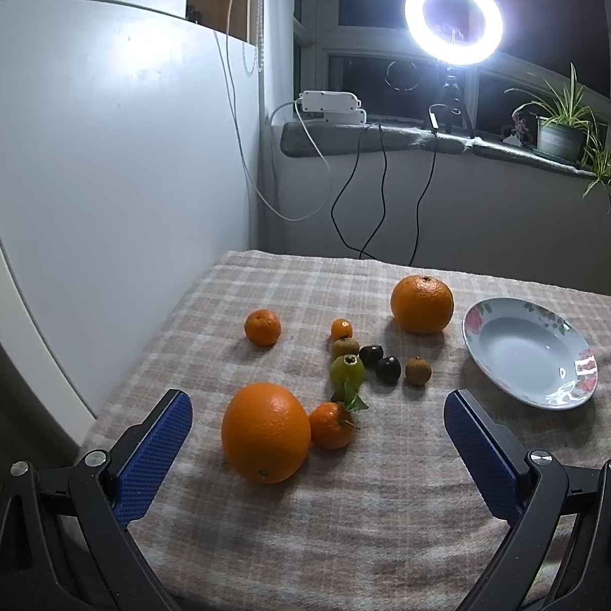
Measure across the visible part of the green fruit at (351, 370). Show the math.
True size ≈ 3.1 cm
Edge pixels: (330, 369), (364, 372)
Apparent size = √((364 − 330)² + (372 − 369)²) = 34 px
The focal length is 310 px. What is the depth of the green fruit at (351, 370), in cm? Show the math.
Distance from the camera = focal length × true size / apparent size = 310 × 3.1 / 34 = 28.3 cm
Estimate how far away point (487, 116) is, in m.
1.096
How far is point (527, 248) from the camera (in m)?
0.690
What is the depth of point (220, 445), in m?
0.230
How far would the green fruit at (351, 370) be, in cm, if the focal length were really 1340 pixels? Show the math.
Distance from the camera = focal length × true size / apparent size = 1340 × 3.1 / 34 = 122.2 cm
